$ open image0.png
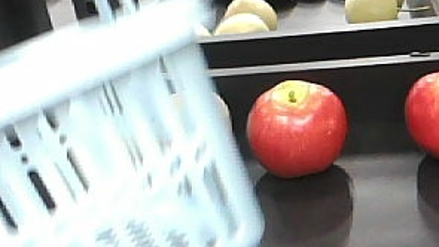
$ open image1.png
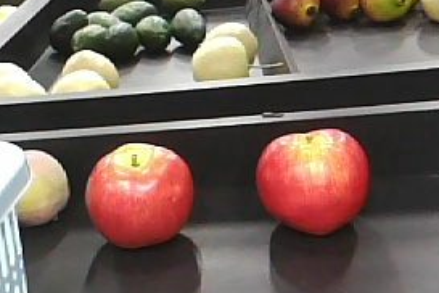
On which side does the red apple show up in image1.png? left
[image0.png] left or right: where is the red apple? right
